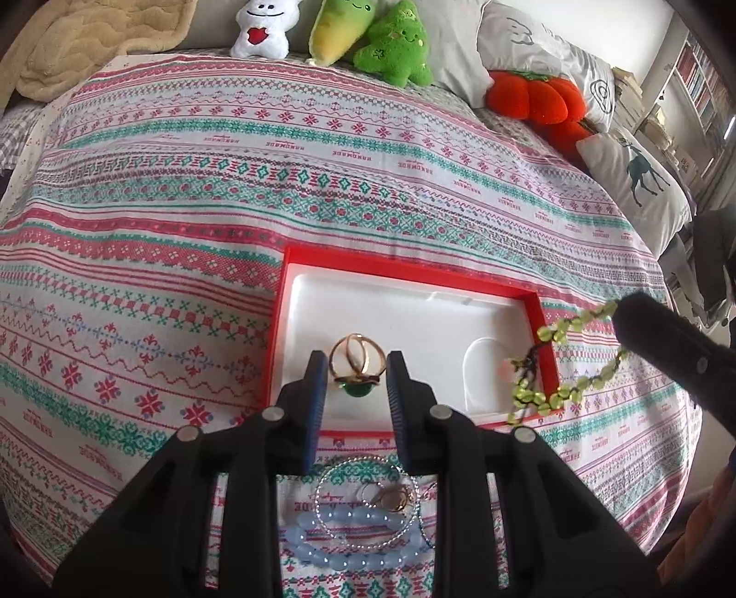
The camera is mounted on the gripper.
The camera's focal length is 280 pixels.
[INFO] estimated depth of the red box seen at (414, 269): 16.5cm
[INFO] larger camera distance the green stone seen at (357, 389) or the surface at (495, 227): the surface at (495, 227)
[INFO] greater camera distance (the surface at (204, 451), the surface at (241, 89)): the surface at (241, 89)
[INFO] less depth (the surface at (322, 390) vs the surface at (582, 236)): the surface at (322, 390)
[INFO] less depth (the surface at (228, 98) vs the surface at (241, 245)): the surface at (241, 245)
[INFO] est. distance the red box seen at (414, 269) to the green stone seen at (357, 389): 7.7cm
